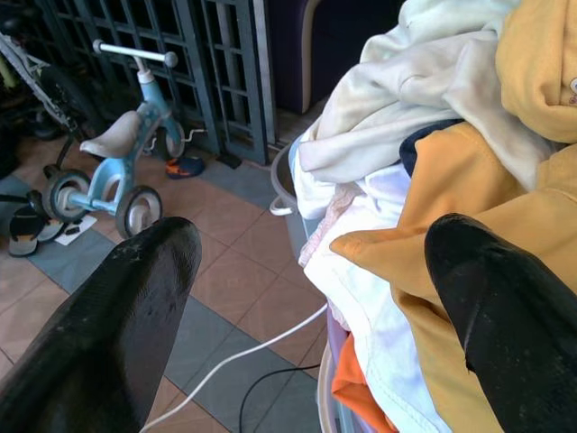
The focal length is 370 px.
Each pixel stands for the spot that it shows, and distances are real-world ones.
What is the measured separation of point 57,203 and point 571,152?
1262 millimetres

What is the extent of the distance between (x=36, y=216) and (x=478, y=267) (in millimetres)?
1357

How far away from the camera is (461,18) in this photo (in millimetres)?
233

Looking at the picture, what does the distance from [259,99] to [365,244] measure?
1025mm

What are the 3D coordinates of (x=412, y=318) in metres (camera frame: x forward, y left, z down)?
(0.156, -0.053, 0.044)

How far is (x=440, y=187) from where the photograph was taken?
6.58 inches

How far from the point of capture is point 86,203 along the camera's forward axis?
1112 millimetres

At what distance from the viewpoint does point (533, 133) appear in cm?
16.5

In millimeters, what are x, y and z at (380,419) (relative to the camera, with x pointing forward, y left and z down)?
(224, -57, 125)

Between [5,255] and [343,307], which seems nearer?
[343,307]

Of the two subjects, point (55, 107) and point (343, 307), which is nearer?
point (343, 307)

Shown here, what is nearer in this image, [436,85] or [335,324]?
[436,85]

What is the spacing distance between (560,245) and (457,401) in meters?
0.079

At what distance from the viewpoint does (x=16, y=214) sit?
115.1 cm

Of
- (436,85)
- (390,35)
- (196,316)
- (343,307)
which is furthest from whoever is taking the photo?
(196,316)

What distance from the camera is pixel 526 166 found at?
156mm

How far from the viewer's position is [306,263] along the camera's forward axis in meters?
0.279

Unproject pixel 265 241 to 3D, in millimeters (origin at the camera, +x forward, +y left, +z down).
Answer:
(1067, 71, 72)

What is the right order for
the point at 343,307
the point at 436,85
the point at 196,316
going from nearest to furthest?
1. the point at 436,85
2. the point at 343,307
3. the point at 196,316

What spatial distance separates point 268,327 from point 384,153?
768mm

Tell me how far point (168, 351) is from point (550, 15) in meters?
0.191

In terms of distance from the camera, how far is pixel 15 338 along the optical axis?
0.935 metres

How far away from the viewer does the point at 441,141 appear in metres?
0.168
